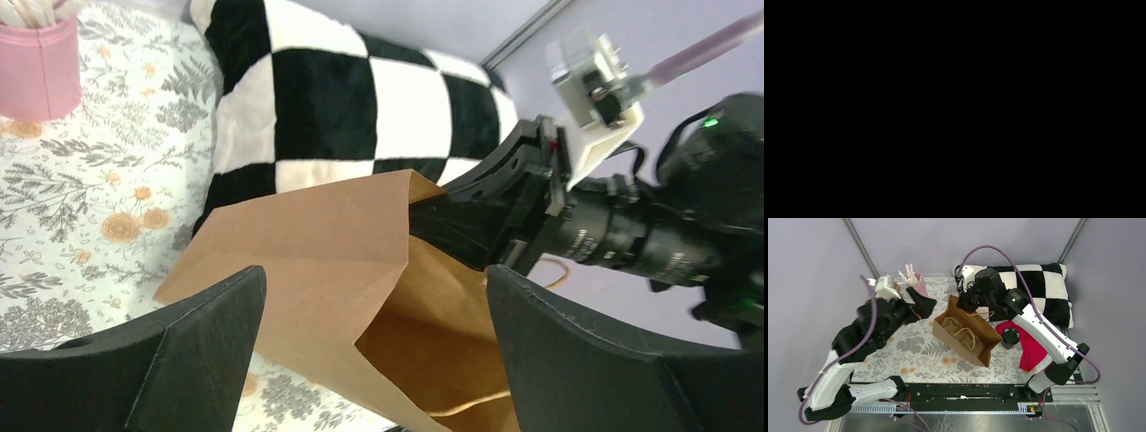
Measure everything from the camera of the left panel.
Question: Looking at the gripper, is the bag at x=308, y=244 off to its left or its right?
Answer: Left.

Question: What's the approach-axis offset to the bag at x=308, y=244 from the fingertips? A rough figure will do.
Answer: 0.08 meters.

